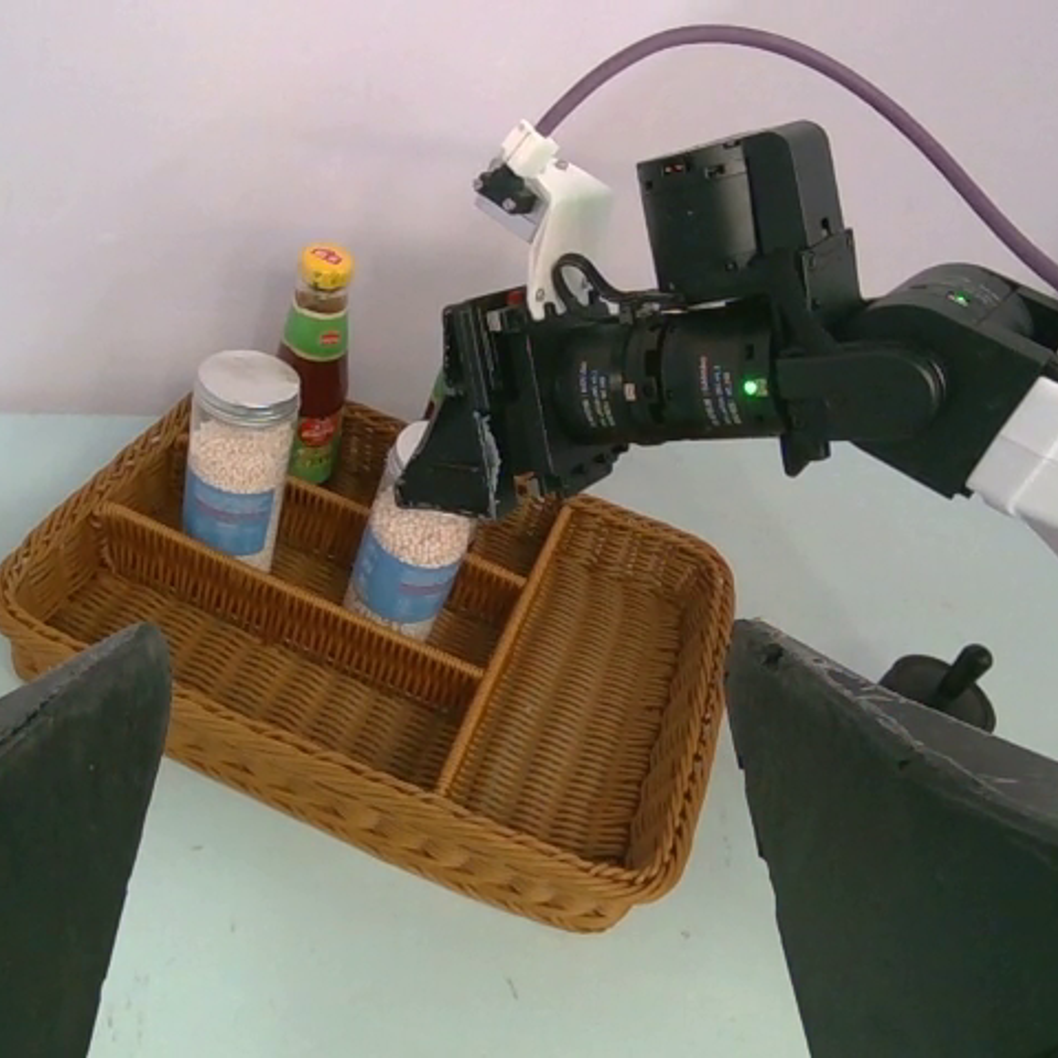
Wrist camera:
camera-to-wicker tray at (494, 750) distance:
0.56 meters
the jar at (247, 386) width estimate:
0.06 meters
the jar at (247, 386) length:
0.12 meters
